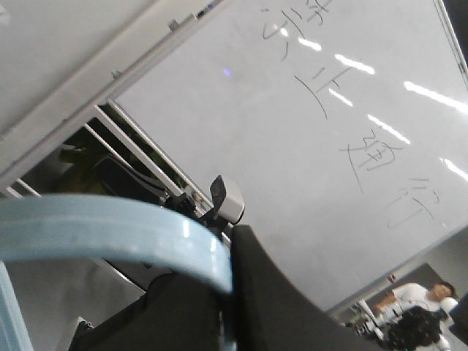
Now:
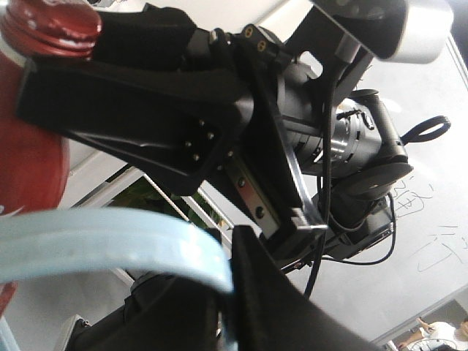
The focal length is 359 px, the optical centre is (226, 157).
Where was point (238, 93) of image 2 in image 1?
moved
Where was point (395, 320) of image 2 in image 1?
[366, 280]
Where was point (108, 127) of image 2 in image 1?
moved
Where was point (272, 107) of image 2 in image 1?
moved
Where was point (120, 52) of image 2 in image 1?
out of view
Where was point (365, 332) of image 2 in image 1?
[335, 293]
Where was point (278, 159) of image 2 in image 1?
moved
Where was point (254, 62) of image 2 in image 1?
moved
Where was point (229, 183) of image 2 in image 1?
moved
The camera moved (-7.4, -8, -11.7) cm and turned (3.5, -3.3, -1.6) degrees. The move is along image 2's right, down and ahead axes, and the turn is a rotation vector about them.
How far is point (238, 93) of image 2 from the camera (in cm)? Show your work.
In image 1: it moved, so can't triangulate
Depth ≈ 15.1 cm
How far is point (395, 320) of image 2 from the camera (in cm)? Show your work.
In image 1: (366, 280)
Lens distortion: small
With the camera's turn undone = (366, 280) rotated by (-3.5, 3.3, 1.6) degrees = (390, 313)
Disparity in y = 313 - 320 = -7 px, too small to triangulate
Depth ≈ 143.6 cm
